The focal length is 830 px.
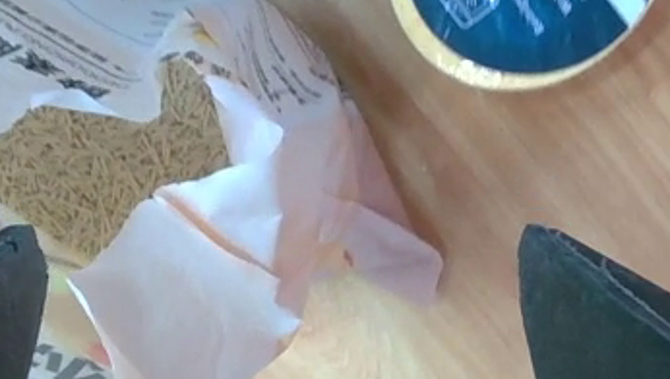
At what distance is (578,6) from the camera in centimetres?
31.7

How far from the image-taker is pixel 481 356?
38.5 centimetres

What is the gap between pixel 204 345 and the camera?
7.97 inches

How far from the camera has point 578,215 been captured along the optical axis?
1.206ft

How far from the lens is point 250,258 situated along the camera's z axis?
0.682 ft

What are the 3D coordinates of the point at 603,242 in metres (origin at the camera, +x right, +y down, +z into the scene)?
(0.115, 0.022, 0.368)

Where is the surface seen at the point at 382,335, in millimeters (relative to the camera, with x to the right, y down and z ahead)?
(21, 67, 392)

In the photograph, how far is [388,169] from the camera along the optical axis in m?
0.380

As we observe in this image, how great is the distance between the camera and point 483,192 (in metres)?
0.374

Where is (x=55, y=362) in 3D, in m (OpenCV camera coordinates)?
(-0.062, 0.038, 0.182)

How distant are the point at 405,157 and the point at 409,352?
0.091 m

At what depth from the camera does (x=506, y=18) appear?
0.323 meters

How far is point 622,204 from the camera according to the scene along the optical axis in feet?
1.193
